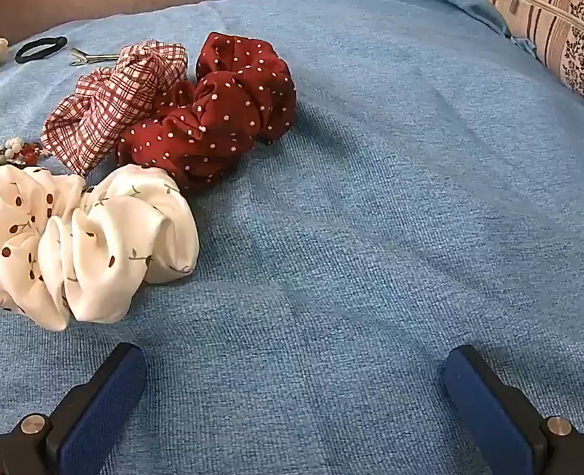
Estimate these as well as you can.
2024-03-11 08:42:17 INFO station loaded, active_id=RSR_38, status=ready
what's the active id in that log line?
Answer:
RSR_38
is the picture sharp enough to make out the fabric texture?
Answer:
yes, the weave of the blue cloth shows up clearly, especially in the nearer part.
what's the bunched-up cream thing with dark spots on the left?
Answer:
a scrunchie
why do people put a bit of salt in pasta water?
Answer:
it seasons the pasta from the inside while it cooks.
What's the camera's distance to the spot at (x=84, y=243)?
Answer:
roughly 9.2 centimeters
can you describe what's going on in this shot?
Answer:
a few hair accessories are grouped on the left side of a blue denim-like cloth, including some patterned fabric scrunchies, a black hair tie and a metal clip. the tips of a gripper poke in at the bottom corners, and most of the right side is just bare cloth.
